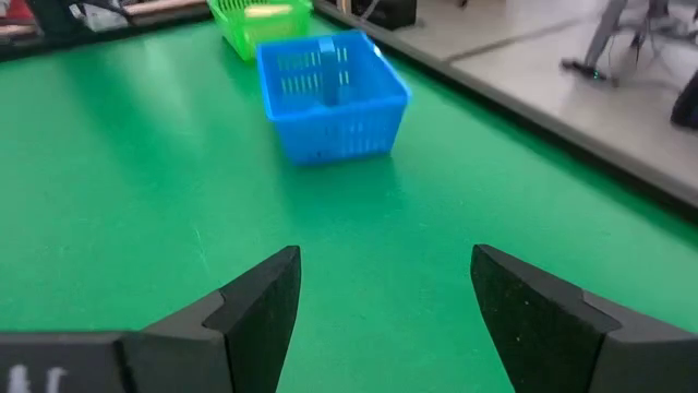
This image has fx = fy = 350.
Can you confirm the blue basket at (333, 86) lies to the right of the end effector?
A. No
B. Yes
A. No
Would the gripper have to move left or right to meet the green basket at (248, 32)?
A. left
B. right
A. left
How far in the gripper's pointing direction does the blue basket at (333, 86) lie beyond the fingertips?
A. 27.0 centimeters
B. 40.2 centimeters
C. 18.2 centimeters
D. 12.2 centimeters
A. 27.0 centimeters
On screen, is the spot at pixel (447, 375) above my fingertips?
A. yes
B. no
B. no
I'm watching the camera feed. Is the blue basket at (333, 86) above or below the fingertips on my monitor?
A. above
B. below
A. above
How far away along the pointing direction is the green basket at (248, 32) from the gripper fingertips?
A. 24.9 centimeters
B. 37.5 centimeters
B. 37.5 centimeters
